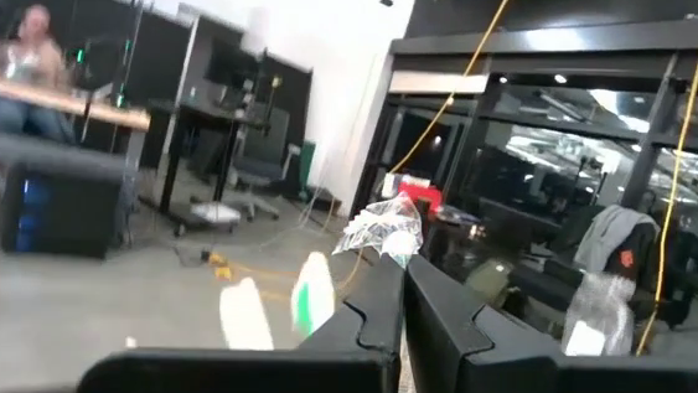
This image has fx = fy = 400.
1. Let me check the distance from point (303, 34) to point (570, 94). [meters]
3.36
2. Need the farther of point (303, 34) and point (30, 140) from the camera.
point (303, 34)
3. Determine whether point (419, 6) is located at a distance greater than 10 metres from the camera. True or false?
false
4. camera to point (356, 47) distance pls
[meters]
5.17
